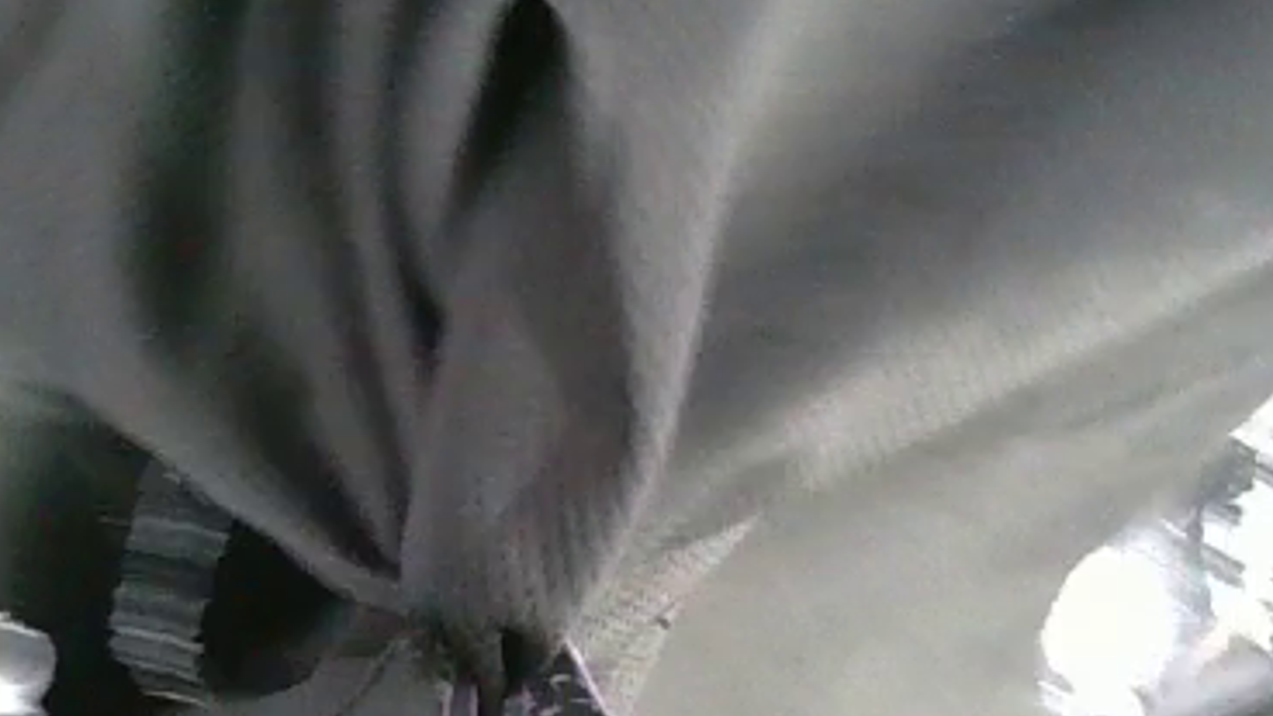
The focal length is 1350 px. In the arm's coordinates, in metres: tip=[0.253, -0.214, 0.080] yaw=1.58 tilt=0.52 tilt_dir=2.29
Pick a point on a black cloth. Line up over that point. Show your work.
Black cloth: pixel (572, 91)
Where the gripper would land: (323, 369)
Offset right in the image: about 0.016 m
Offset up in the image: about 0.052 m
Image right, in the arm's axes = (cos(yaw), sin(yaw)) = (cos(1.58), sin(1.58)) = (-0.009, 1.000)
Image up, in the arm's axes = (-sin(yaw), cos(yaw)) = (-1.000, -0.009)
Move = offset right * image right + offset up * image up = 0.016 * (-0.009, 1.000) + 0.052 * (-1.000, -0.009) = (-0.052, 0.016) m
Target = tip + move = (0.253, -0.214) + (-0.052, 0.016) = (0.201, -0.198) m
Distance to move = sqrt((-0.052)^2 + 0.016^2) = 0.054 m
Lined up to begin with (within 0.02 m)? 0.054 >= 0.02, so no
